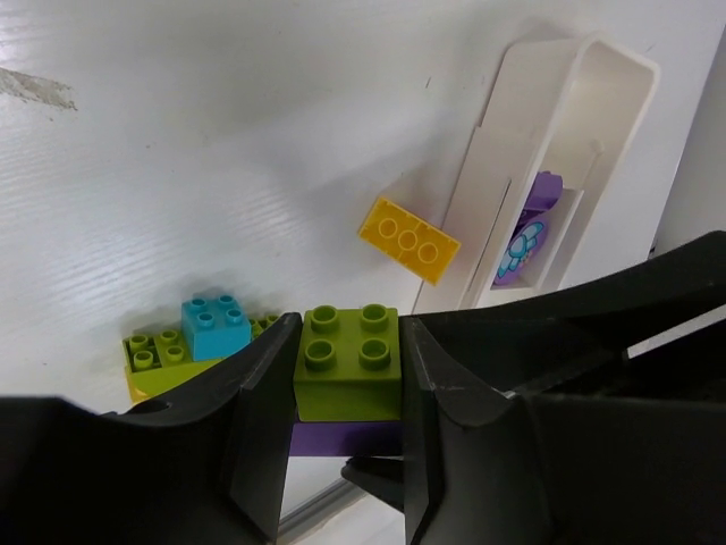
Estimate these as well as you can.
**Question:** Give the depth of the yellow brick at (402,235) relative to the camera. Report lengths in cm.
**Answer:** about 29.0 centimetres

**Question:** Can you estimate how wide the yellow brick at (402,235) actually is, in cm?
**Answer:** about 3.0 centimetres

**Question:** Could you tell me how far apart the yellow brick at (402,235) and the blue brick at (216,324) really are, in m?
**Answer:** about 0.127 metres

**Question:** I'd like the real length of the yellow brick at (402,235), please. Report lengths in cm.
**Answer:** about 6.2 centimetres

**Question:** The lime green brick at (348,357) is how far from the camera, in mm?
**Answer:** about 131 millimetres

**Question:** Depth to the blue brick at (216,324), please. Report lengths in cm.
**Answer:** about 24.6 centimetres

